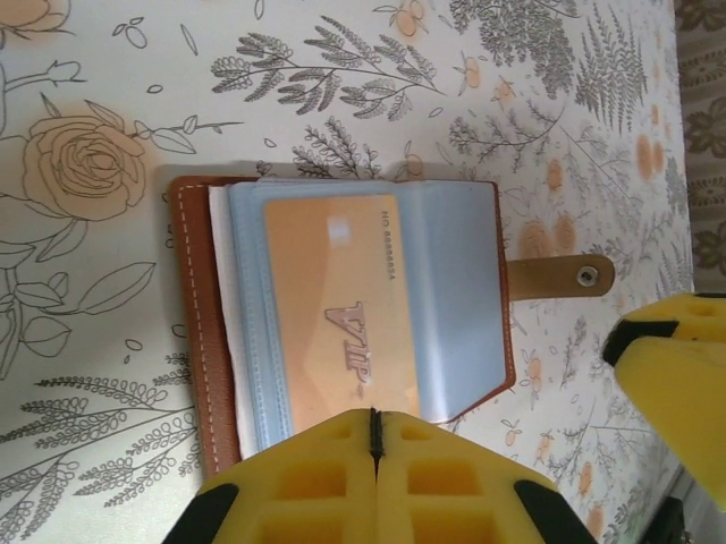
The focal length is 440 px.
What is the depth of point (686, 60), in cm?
51.4
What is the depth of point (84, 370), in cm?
10.8
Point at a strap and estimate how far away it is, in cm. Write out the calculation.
Position in the image: (563, 277)
Opposite edges: (560, 256), (562, 297)
Apparent span = √((562 - 560)² + (297 - 256)²) = 41 px
Real span ≈ 2.0 cm
Distance = focal length · real span / apparent span = 440 · 2.0 / 41 = 21.5 cm
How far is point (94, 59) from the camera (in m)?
0.110
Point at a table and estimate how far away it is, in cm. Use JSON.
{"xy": [342, 91], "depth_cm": 16.3}
